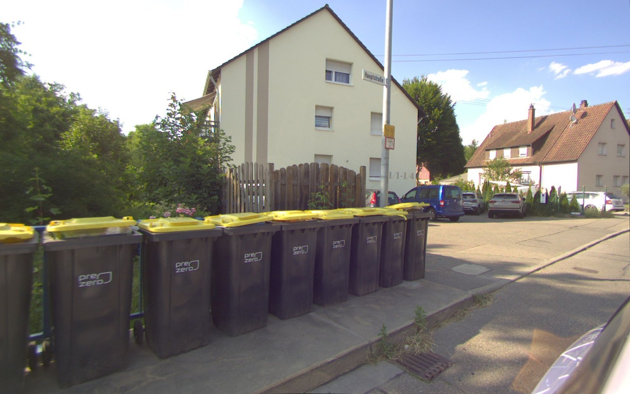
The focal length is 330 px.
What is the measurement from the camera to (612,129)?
2989cm

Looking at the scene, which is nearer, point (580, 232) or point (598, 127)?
point (580, 232)

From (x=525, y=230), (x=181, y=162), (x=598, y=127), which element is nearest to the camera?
(x=181, y=162)

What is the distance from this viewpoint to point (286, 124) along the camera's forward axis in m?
17.7

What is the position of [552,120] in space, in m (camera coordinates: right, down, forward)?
(25.94, -7.50, 34.99)

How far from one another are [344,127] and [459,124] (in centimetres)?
4206

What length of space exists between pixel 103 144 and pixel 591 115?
136 ft

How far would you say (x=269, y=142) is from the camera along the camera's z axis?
1733cm

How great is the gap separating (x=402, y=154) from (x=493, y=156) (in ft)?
78.2

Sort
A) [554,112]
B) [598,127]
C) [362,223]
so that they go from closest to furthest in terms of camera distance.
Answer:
[362,223] < [598,127] < [554,112]

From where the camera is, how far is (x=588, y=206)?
20665 mm

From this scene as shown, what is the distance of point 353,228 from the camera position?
3.98 meters

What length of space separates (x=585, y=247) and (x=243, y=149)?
550 inches

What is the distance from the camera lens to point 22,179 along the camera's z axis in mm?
8071

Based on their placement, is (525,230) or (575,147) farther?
(575,147)

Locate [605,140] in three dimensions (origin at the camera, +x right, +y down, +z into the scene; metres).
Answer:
(27.04, -4.68, 29.90)

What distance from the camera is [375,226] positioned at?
4255 mm

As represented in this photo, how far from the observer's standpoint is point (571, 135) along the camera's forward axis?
31.4m

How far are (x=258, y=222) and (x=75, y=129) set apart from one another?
2054 centimetres

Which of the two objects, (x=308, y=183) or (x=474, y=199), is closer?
(x=308, y=183)

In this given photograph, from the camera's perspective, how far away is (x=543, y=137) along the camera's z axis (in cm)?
3363

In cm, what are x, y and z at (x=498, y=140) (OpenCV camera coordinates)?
(2240, -602, 3882)

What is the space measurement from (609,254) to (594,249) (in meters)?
0.83
